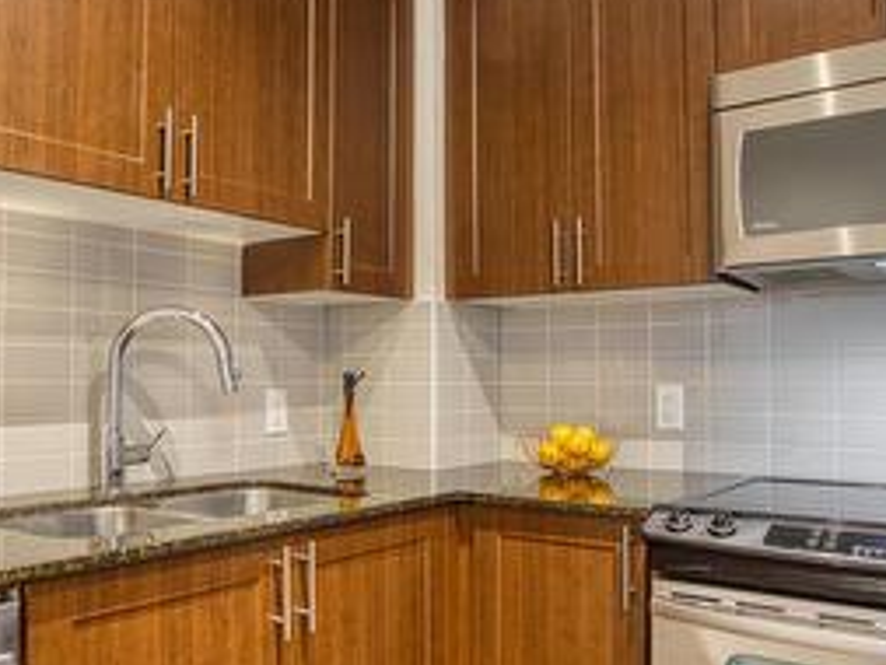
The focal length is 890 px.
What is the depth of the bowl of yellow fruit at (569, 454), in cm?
215.8
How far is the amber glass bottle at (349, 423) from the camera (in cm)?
236.1
